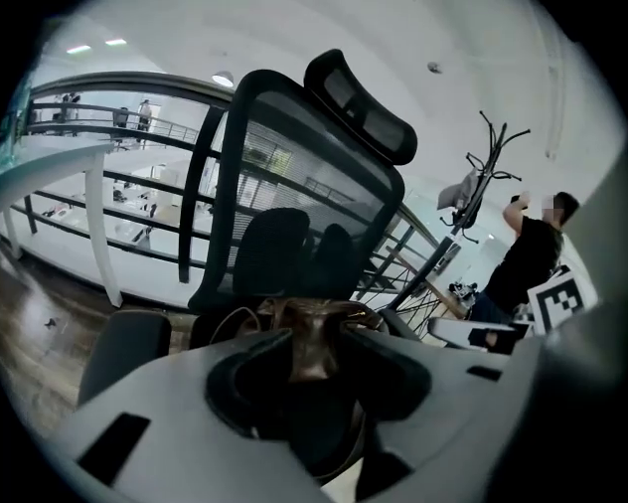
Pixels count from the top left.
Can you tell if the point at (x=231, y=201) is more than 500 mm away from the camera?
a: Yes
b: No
b
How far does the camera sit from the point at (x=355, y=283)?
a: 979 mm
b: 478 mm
b
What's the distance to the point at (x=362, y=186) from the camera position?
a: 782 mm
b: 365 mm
b
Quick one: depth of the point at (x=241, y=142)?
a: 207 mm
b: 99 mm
a
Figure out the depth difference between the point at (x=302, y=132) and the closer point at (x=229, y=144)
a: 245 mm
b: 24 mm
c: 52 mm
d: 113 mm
c
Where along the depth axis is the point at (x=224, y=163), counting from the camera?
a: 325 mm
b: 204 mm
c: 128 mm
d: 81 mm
b
